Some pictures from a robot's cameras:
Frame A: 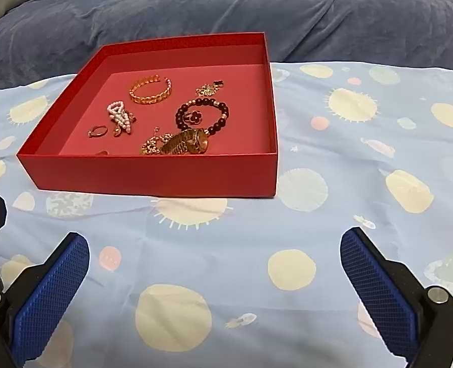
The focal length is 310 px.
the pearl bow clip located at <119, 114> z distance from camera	335 mm
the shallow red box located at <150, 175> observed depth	247 mm
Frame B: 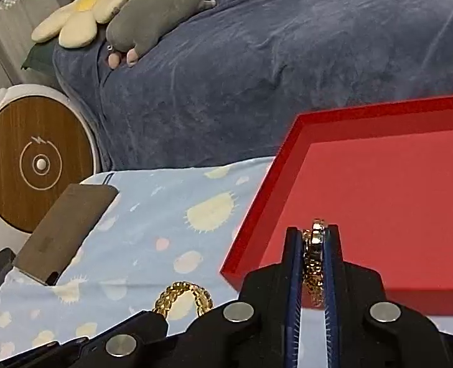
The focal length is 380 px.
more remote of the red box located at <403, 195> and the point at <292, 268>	The red box located at <403, 195>
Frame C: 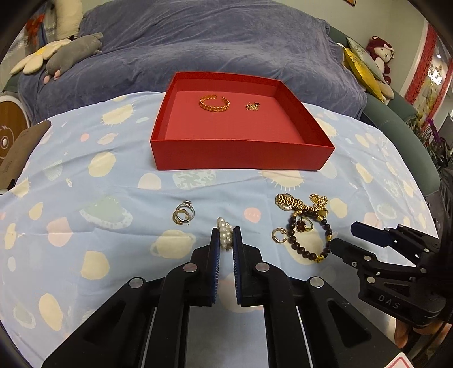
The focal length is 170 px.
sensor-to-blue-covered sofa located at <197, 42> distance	703 mm
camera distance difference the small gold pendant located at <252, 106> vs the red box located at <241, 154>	124 mm
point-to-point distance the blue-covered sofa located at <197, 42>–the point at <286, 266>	1066 mm
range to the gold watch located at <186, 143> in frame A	302 mm
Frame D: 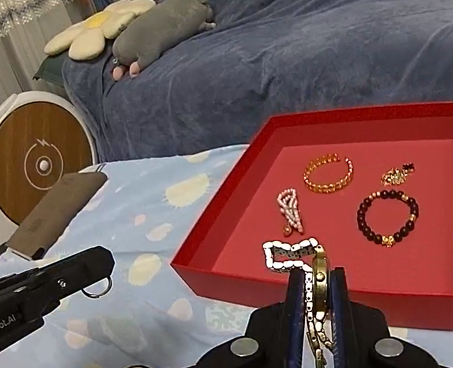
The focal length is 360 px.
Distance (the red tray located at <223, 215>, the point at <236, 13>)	1161 mm
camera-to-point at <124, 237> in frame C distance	151 mm
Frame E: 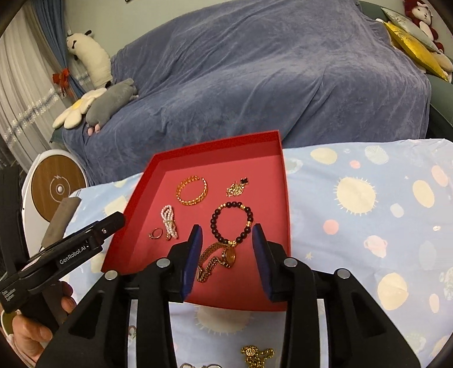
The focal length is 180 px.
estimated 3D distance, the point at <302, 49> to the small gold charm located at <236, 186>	912 mm
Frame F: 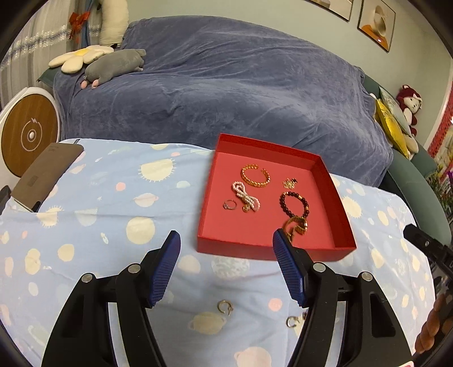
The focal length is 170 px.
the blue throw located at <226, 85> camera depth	790 mm
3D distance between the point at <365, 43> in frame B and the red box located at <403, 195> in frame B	501 mm
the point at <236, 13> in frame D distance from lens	1295 mm
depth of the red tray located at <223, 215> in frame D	370 mm
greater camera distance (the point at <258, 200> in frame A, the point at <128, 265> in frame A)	The point at <258, 200> in frame A
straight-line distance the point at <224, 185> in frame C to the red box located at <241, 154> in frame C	41 mm
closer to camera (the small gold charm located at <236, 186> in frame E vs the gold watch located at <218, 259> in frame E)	The gold watch
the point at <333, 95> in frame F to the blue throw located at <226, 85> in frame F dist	779 mm
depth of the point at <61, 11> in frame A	769 mm
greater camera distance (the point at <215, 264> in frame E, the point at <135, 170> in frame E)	The point at <135, 170> in frame E
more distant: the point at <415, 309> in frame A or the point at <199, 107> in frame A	The point at <199, 107> in frame A
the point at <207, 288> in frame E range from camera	185 mm
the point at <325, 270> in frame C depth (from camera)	161 mm
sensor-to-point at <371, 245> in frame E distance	151 mm
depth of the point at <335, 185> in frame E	226 mm
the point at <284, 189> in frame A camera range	267 mm
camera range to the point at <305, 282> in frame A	209 mm
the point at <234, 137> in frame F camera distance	358 mm
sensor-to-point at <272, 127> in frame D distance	448 mm
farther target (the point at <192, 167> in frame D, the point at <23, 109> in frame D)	The point at <23, 109> in frame D
